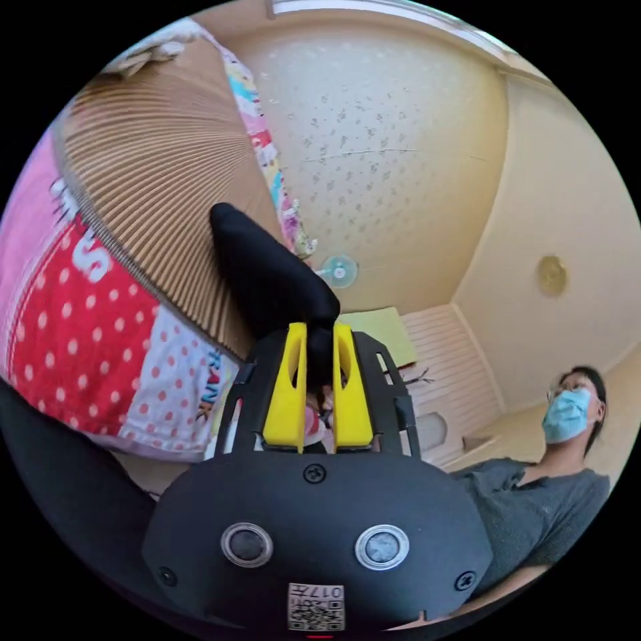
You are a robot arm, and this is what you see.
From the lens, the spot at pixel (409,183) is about 1.535 meters away.
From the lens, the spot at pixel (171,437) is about 0.152 meters away.
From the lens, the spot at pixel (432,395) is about 2.622 meters away.
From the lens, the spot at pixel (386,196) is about 1.664 meters away.
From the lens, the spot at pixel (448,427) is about 2.352 meters away.
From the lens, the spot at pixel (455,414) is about 2.414 meters away.
